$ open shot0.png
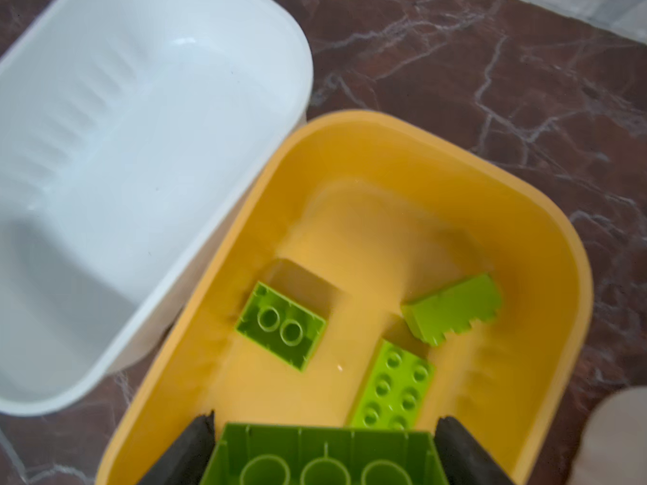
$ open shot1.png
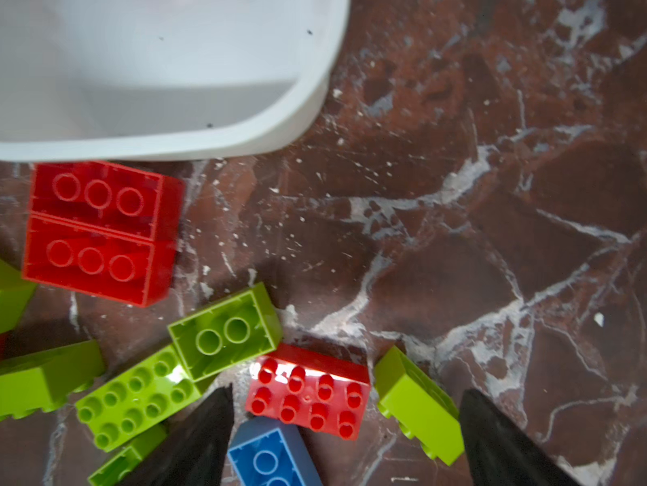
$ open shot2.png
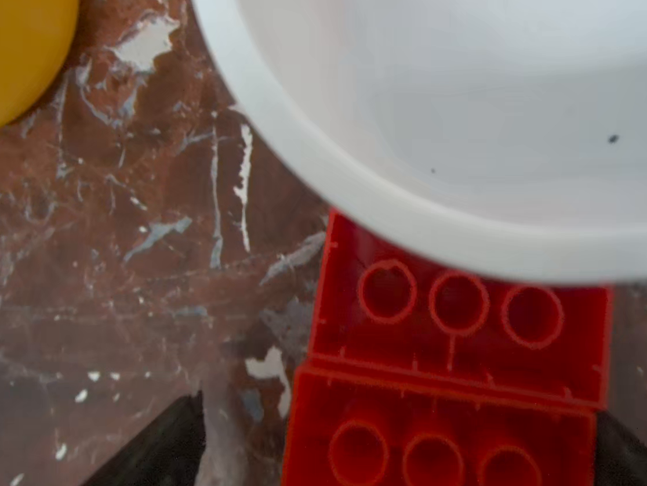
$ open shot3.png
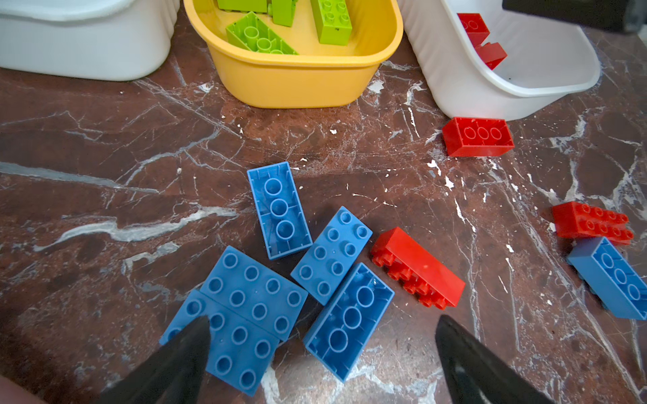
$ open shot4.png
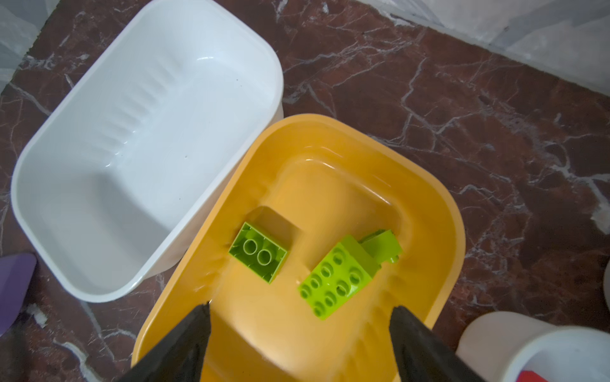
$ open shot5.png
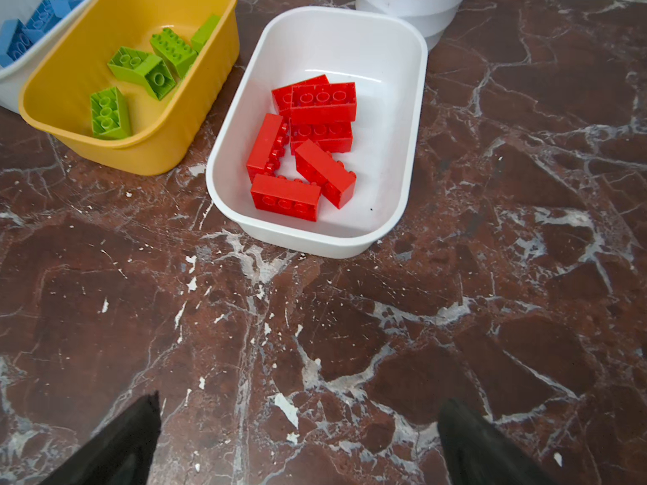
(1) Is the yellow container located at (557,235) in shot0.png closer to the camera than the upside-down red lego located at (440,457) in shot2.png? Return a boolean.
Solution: false
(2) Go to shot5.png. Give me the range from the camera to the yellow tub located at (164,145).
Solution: 27.8 centimeters
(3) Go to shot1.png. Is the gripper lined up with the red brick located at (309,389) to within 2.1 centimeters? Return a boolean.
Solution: false
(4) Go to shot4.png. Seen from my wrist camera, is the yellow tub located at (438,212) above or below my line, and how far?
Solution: up by 0.8 centimeters
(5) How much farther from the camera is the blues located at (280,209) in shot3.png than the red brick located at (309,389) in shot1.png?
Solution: 2.3 centimeters
